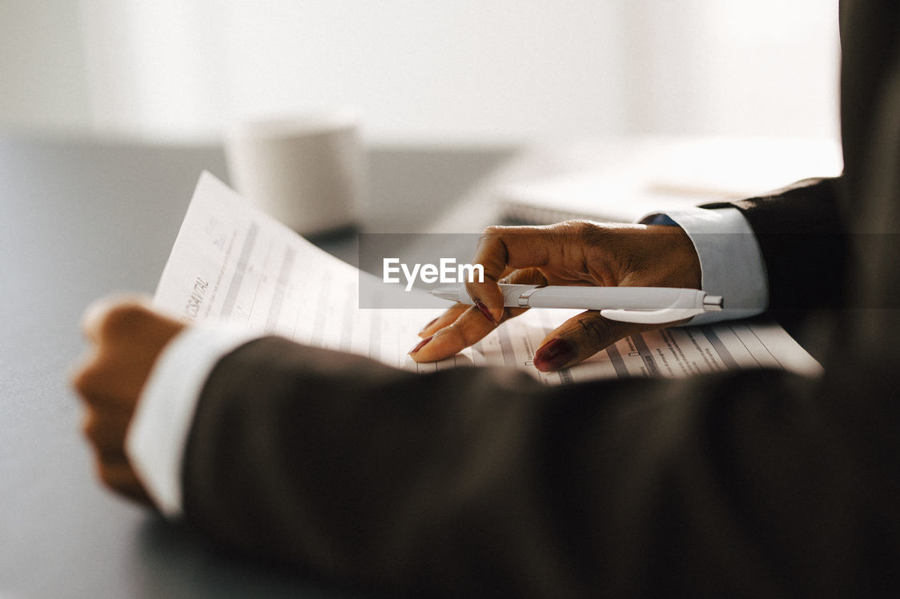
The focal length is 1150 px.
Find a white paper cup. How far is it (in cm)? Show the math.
Location: (300, 169)
Edge pixels: (224, 144), (362, 189)
Span in the image = sqrt((362 - 224)**2 + (189 - 144)**2) = 145 px
Physical span ~ 9.3 cm
Depth = focal length * physical span / span in the image = 1150 * 9.3 / 145 = 73.8 cm
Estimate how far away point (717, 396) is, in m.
0.384
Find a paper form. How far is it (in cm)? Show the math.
Location: (328, 305)
Edge pixels: (169, 260), (815, 372)
Span in the image = sqrt((815 - 169)**2 + (372 - 260)**2) = 656 px
Physical span ~ 30.1 cm
Depth = focal length * physical span / span in the image = 1150 * 30.1 / 656 = 52.8 cm
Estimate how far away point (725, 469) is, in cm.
37.0
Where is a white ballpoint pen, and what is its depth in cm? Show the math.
Location: (603, 300)
Edge pixels: (431, 291), (721, 305)
Span in the image = sqrt((721 - 431)**2 + (305 - 291)**2) = 290 px
Physical span ~ 13.5 cm
Depth = focal length * physical span / span in the image = 1150 * 13.5 / 290 = 53.5 cm
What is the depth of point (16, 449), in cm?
47.8
